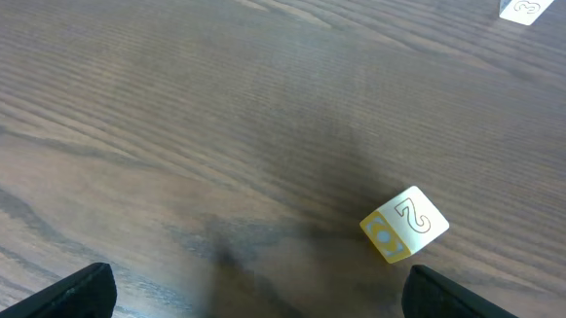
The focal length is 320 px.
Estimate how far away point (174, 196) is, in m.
0.20
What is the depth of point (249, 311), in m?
0.18
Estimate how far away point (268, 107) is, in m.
0.24
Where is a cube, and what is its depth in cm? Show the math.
Pixel: (406, 223)
Opposite edges: (376, 246), (432, 204)
Span in the image = sqrt((432 - 376)^2 + (246 - 204)^2) = 70 px
Actual span ≈ 4.0 cm
Depth = focal length * actual span / span in the image = 320 * 4.0 / 70 = 18.3 cm
